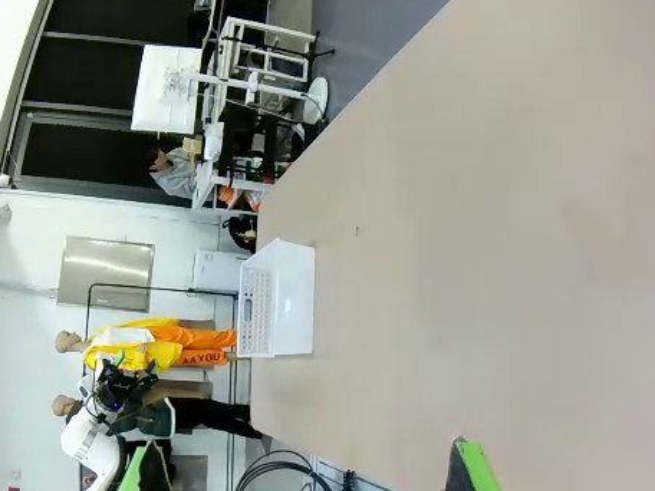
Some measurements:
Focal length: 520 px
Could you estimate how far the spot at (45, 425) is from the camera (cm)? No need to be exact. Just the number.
373
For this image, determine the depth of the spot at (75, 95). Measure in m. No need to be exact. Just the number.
4.44
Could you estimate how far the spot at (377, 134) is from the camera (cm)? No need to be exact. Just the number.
77
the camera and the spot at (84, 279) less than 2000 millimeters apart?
no
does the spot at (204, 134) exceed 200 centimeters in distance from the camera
yes
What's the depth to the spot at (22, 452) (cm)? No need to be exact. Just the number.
359
